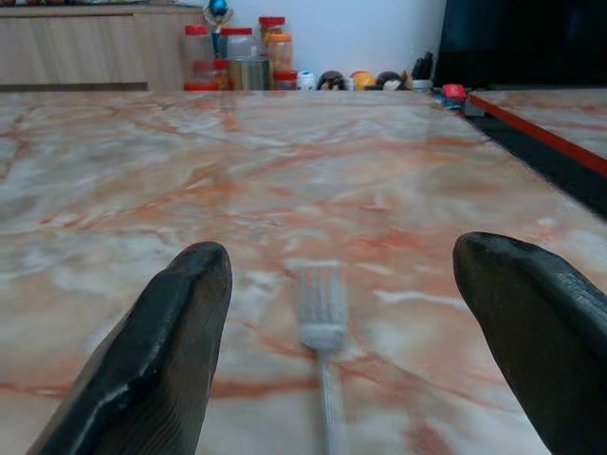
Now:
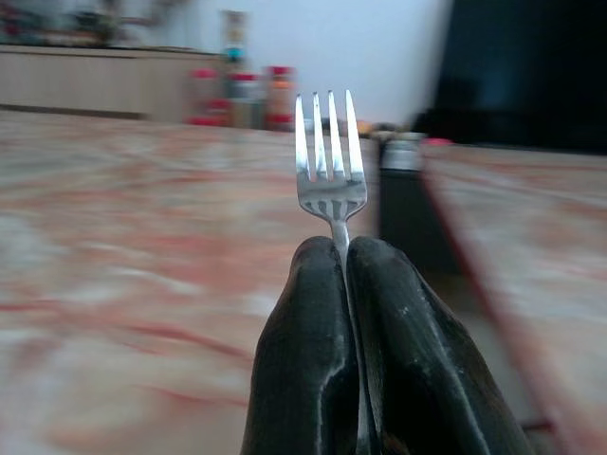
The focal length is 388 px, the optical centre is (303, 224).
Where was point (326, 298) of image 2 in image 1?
on the gripper
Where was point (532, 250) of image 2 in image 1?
out of view
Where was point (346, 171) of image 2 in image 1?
moved
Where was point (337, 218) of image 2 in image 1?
moved
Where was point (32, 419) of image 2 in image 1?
out of view
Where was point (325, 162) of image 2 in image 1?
moved
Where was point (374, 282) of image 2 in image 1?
on the gripper
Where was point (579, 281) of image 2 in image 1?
out of view
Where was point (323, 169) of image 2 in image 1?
moved
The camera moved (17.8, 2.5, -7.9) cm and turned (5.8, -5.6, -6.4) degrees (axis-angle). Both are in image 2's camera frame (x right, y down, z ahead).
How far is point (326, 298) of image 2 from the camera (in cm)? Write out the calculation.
Match in image 1: it moves with the camera, so can't triangulate
Depth by eye: about 6.8 cm
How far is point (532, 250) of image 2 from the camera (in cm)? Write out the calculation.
Match in image 1: out of view, so can't triangulate
Depth by eye: about 40.0 cm
